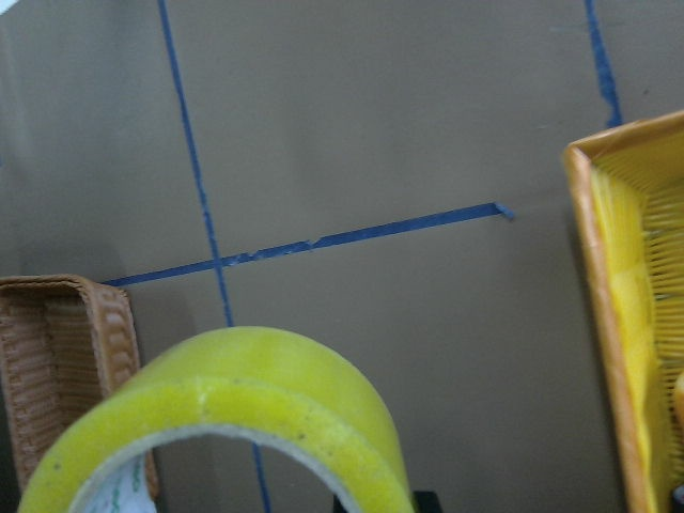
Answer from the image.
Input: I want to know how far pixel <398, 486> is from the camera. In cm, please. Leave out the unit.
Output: 11.3
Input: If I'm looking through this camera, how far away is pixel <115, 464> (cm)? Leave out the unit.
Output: 11.3
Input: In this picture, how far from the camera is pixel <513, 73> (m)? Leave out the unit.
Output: 0.371
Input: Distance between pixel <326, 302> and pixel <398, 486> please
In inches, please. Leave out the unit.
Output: 14.4
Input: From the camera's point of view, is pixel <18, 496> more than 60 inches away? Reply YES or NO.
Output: NO
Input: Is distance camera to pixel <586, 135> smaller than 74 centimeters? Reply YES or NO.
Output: YES
